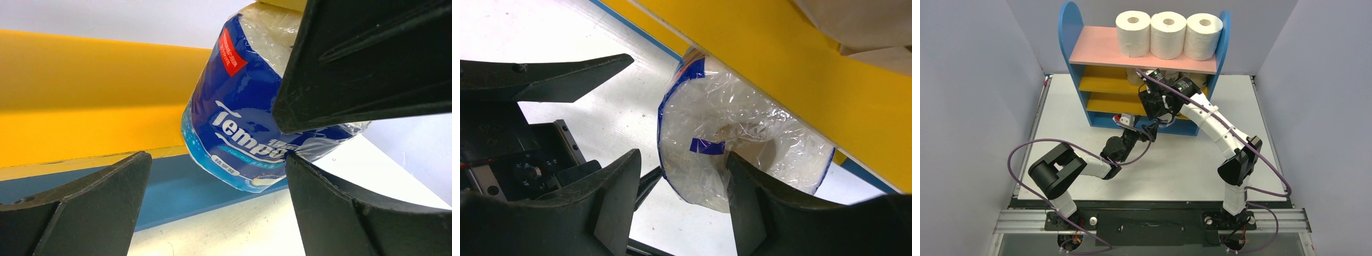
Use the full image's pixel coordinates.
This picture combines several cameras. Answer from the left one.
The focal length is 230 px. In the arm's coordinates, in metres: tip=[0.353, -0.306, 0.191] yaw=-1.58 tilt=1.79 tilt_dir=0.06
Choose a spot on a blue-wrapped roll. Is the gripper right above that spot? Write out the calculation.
Blue-wrapped roll: pixel (235, 122)
Spot straight below the gripper: (216, 156)
Offset right in the image ~ 0.001 m
Offset up in the image ~ -0.005 m, ignoring height (the point only appears above the landing spot because of the viewpoint)
Image right, in the arm's axes = (cos(yaw), sin(yaw)) = (cos(-1.58), sin(-1.58)) = (-0.009, -1.000)
Image up, in the arm's axes = (-sin(yaw), cos(yaw)) = (1.000, -0.009)
Move = offset right * image right + offset up * image up = 0.001 * (-0.009, -1.000) + (-0.005) * (1.000, -0.009) = (-0.005, -0.001) m
Target = tip + move = (0.353, -0.306) + (-0.005, -0.001) = (0.348, -0.307) m
Distance to move = sqrt((-0.005)**2 + (-0.001)**2) = 0.005 m
Lined up (within 0.02 m)? 0.005 < 0.02, so yes
